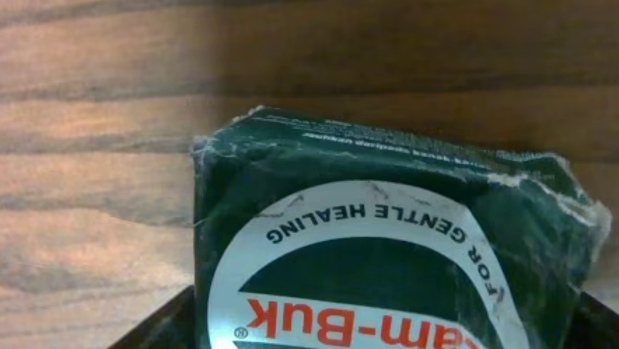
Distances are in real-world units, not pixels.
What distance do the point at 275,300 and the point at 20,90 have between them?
2.97 inches

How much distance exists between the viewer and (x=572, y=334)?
0.070 meters

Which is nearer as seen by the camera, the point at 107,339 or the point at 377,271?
the point at 377,271

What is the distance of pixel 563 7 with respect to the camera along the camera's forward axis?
0.249 ft

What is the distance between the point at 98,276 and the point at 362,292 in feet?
0.242

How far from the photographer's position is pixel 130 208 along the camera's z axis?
0.353ft

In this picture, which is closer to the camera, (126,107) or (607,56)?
(607,56)

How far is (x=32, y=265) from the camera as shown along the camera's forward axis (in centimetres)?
11.8

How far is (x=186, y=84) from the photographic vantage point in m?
0.096

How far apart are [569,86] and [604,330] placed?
0.043 meters

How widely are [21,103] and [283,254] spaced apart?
0.241ft

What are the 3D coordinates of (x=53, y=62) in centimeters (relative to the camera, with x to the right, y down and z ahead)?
(-5.4, -2.4, 10.1)

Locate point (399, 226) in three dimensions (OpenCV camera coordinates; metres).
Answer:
(0.014, 0.008, 0.067)

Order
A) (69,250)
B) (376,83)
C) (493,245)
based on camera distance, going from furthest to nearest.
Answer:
1. (69,250)
2. (376,83)
3. (493,245)

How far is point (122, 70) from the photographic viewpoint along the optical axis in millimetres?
98

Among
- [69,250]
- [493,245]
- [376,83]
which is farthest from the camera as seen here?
[69,250]

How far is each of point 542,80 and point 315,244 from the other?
0.052m

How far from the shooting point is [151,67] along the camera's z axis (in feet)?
0.317

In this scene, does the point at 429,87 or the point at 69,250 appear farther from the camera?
the point at 69,250

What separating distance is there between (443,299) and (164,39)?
72 mm

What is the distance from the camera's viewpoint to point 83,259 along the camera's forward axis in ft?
0.377

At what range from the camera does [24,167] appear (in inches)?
4.35

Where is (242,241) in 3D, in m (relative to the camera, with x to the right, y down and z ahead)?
(-0.010, 0.010, 0.073)
